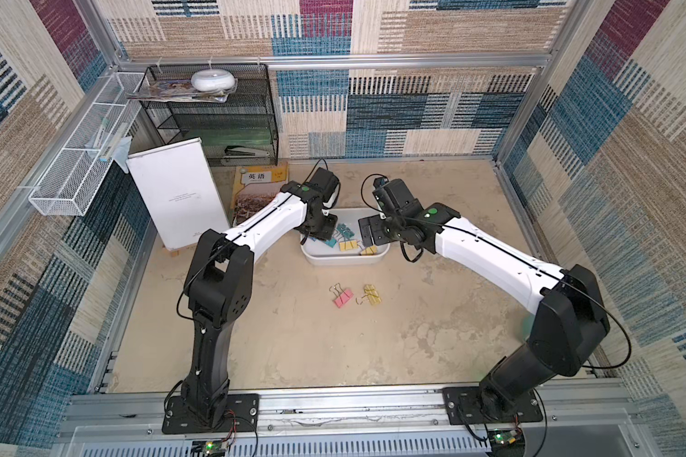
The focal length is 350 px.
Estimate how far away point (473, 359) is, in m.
0.82
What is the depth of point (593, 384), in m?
0.81
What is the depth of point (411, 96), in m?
1.08
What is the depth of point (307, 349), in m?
0.84
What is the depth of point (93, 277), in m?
0.86
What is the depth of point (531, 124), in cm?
109.3
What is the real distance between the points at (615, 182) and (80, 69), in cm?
127.1
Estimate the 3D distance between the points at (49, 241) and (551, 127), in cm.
129.2
